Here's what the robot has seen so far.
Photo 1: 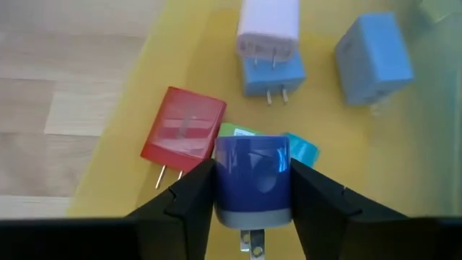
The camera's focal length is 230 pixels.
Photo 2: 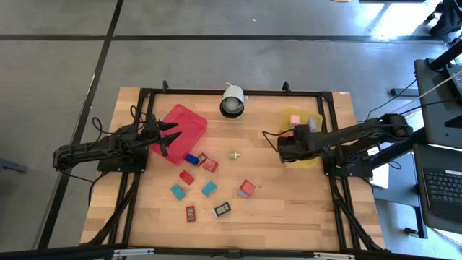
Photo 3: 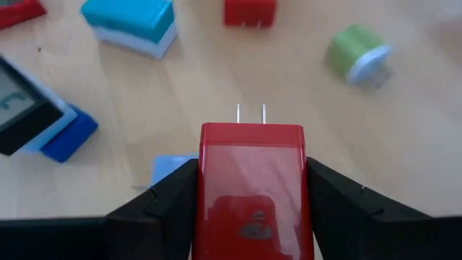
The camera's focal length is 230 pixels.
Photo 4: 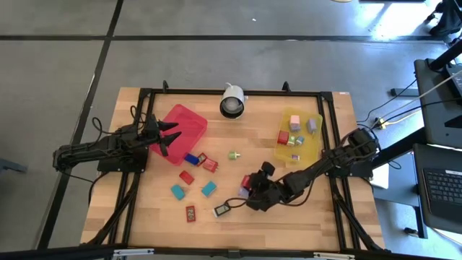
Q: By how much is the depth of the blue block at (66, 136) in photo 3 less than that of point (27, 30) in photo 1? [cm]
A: 6.1
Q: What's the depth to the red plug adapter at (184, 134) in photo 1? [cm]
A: 15.8
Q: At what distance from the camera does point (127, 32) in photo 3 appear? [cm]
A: 17.8
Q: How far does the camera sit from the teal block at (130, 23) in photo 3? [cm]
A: 16.9
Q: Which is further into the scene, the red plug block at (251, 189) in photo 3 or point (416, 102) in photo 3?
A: point (416, 102) in photo 3
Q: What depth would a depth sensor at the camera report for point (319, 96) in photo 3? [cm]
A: 18.5
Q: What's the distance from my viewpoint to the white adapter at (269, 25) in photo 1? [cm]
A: 15.2
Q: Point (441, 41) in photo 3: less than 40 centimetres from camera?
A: Yes
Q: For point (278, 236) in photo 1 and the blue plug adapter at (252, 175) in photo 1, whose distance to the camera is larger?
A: point (278, 236) in photo 1
